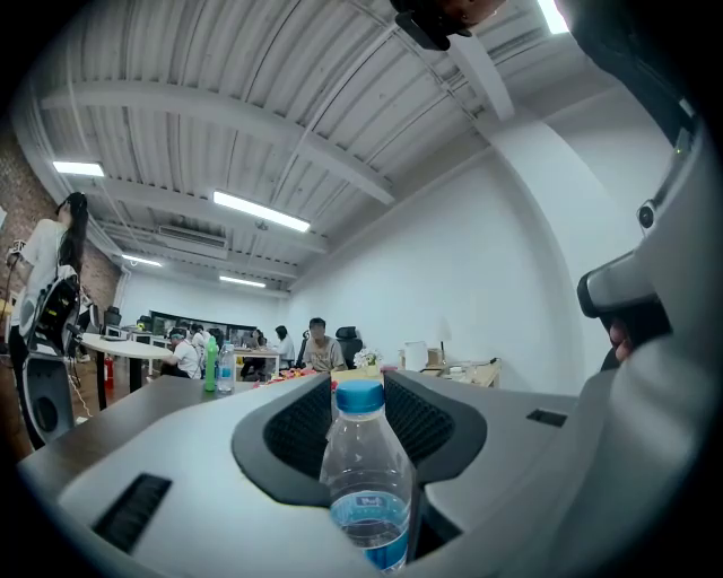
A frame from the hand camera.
### Pick the farther one: pixel <476, 182> or pixel <403, 241>.
pixel <403, 241>

### How much depth separates pixel <301, 143> from pixel <426, 203> in m?
0.58 m

### What is the distance between the camera and pixel <425, 166> in m?
1.85 m

### Please report the distance between the lens and pixel <298, 266>. (Unit: m)
4.84 m

### what is distance of pixel <468, 233> to the camera
(Unit: m)
1.51 m

